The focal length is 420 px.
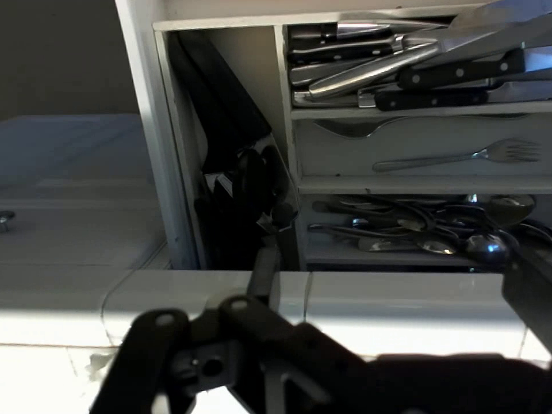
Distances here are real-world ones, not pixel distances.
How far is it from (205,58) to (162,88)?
5.1 cm

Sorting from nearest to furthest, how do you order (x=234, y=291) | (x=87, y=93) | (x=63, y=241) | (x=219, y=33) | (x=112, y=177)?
(x=234, y=291)
(x=219, y=33)
(x=63, y=241)
(x=112, y=177)
(x=87, y=93)

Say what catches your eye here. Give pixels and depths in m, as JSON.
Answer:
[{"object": "spoons", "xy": [487, 245], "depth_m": 0.417}]

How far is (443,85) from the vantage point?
0.369 metres

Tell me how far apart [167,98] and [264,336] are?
0.369 m

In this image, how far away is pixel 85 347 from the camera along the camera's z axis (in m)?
0.357

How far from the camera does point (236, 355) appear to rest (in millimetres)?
115

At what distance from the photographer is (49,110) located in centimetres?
138.8

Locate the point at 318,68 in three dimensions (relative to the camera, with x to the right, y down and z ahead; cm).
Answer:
(4.1, -13.2, 39.9)

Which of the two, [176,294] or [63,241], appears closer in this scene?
[176,294]

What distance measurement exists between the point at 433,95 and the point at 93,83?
120.3 cm

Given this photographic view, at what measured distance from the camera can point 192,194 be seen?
17.89 inches

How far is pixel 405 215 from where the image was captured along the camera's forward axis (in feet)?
1.407

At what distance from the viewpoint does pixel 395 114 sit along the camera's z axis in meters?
0.391

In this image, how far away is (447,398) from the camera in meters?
0.081

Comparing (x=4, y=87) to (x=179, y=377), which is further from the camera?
(x=4, y=87)

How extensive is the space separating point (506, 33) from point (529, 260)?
0.308m

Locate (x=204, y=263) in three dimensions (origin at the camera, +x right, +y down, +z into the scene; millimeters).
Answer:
(-79, 63, 478)
